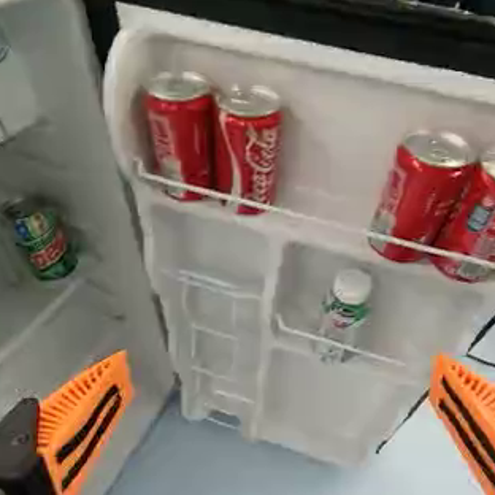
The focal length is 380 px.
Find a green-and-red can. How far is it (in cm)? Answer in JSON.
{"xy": [40, 235], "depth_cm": 50.6}
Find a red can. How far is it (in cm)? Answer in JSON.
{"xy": [432, 167], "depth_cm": 27.2}
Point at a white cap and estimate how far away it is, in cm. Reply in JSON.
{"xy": [351, 286], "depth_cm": 41.0}
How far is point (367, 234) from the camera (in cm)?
32.1
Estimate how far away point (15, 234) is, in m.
0.491
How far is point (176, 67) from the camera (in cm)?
33.0
